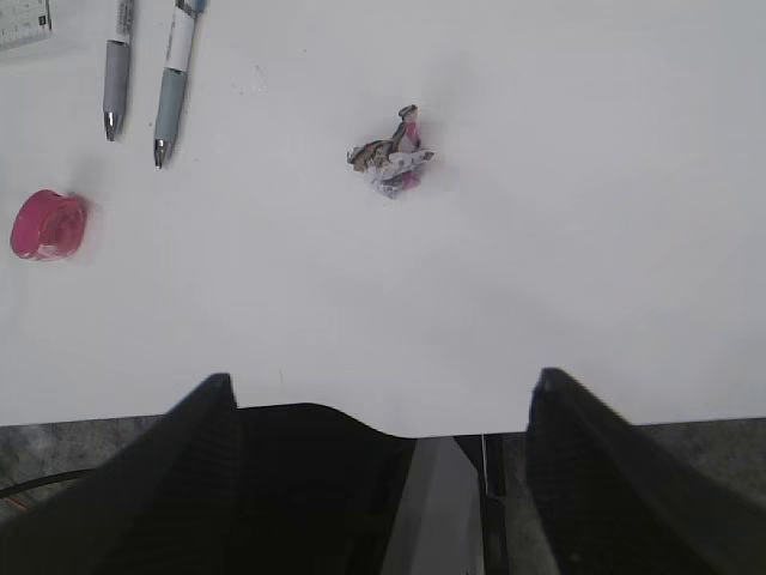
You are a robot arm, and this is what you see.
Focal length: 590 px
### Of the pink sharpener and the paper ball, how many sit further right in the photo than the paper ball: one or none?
none

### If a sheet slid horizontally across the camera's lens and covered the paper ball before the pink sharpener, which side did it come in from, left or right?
right

